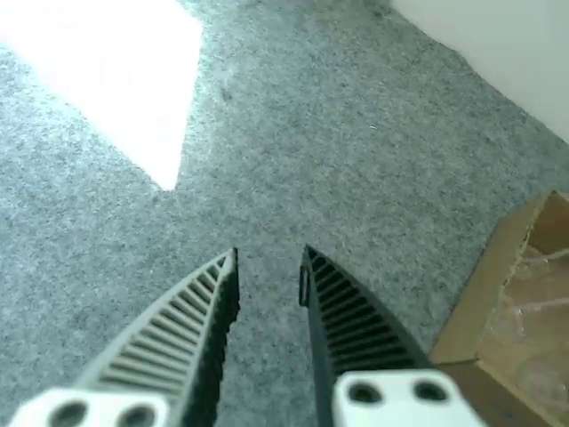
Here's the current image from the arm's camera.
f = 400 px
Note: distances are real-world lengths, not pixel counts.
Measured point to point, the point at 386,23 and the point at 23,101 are 13.3 in apart.
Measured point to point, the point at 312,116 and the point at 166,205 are 5.8 in apart.
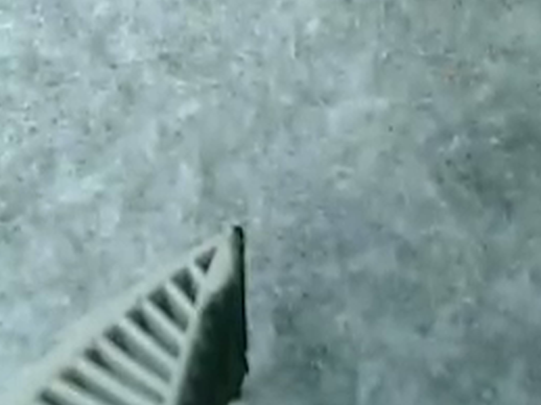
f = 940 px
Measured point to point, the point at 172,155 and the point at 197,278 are 2.6 in apart.
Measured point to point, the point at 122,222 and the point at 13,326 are 1.0 in apart.
